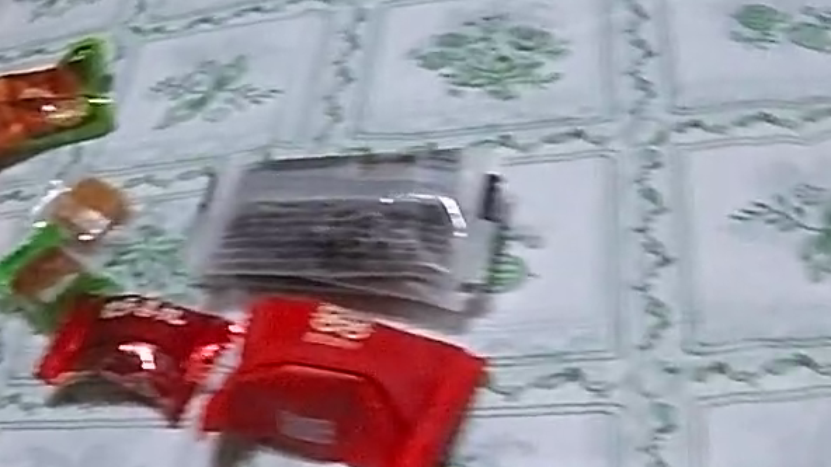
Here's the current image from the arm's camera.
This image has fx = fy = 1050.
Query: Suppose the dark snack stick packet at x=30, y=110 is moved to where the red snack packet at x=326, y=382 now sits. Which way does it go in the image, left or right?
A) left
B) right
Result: B) right
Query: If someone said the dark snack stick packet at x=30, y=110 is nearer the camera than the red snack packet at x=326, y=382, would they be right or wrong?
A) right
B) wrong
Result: B) wrong
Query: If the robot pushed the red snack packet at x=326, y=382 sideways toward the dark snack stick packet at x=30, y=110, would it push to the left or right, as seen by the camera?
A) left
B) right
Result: A) left
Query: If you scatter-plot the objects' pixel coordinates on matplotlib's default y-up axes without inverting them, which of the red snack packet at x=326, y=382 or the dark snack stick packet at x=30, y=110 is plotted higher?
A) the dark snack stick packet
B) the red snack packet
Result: B) the red snack packet
